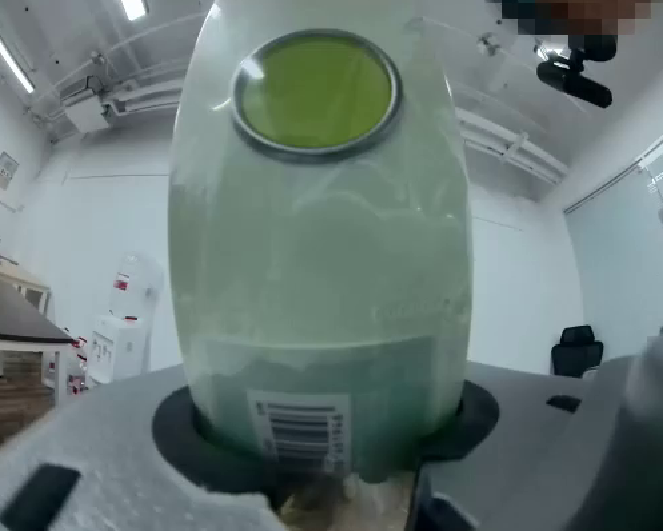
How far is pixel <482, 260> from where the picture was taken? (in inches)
Seen from the camera, pixel <482, 260> lies at a depth of 57.9 in.
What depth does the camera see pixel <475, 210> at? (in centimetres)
The range from the camera to pixel <475, 210> is 159.9 cm.
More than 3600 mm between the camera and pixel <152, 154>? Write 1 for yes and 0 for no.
0
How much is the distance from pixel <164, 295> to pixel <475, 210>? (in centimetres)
The actual distance between pixel <164, 295> and pixel <475, 210> is close to 267.8 cm.
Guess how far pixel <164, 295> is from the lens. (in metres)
Looking through the camera, pixel <164, 295> is about 1.206 m away.
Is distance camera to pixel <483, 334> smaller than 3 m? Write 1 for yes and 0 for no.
1
